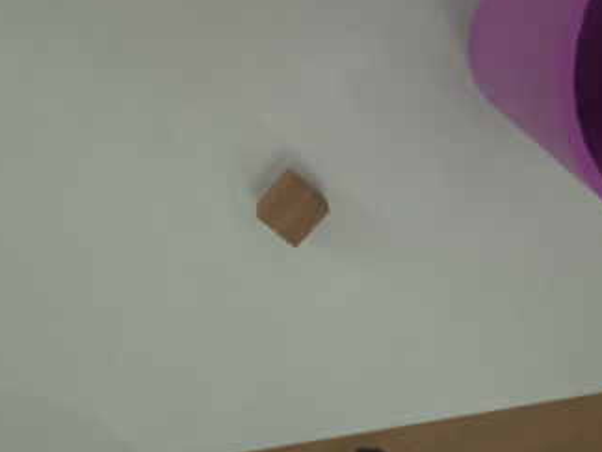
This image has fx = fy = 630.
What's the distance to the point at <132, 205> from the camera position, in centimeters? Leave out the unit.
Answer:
24.2
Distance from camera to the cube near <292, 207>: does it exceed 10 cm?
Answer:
Yes
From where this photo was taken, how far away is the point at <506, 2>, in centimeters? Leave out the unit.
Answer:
18.4
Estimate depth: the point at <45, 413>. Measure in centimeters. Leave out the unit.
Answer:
26.8
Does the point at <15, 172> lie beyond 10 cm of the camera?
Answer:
Yes
